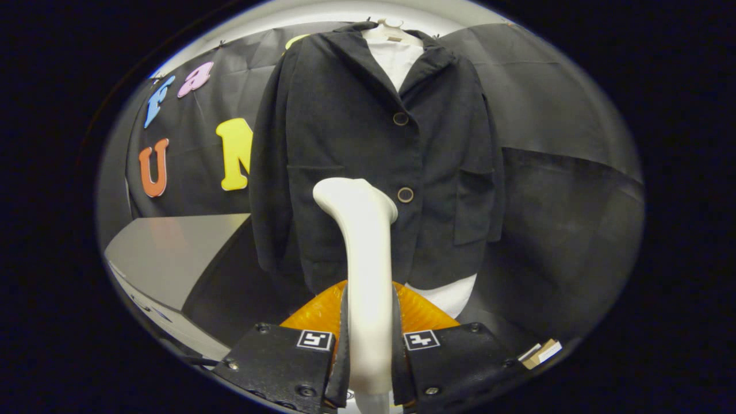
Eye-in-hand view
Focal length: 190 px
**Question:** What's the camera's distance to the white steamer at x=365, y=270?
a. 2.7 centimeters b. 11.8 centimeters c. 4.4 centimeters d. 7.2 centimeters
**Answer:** b. 11.8 centimeters

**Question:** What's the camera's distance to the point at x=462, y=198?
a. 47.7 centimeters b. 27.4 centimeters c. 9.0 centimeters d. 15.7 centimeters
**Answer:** b. 27.4 centimeters

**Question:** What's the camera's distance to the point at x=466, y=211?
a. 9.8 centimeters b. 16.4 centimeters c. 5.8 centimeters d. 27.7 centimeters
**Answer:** d. 27.7 centimeters

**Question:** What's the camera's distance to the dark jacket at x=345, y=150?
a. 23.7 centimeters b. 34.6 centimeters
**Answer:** a. 23.7 centimeters

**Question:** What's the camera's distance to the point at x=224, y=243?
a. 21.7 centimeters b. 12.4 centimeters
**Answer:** a. 21.7 centimeters

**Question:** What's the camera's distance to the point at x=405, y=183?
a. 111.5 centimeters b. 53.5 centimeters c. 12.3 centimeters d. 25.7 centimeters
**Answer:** d. 25.7 centimeters

